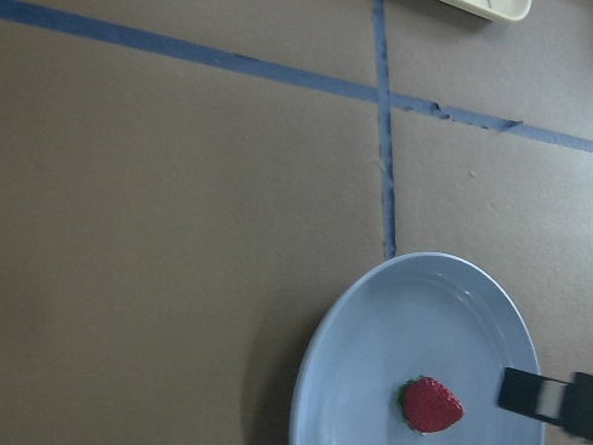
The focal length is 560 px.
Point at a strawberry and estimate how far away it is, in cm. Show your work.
Pixel: (429, 404)
Edges: (417, 380), (442, 430)
Apparent size = sqrt((442 - 417)^2 + (430 - 380)^2) = 56 px
Physical size ≈ 3.3 cm
Depth = focal length * physical size / apparent size = 560 * 3.3 / 56 = 33.0 cm
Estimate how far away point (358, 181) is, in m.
0.346
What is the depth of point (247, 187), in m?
0.303
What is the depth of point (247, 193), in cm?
30.2
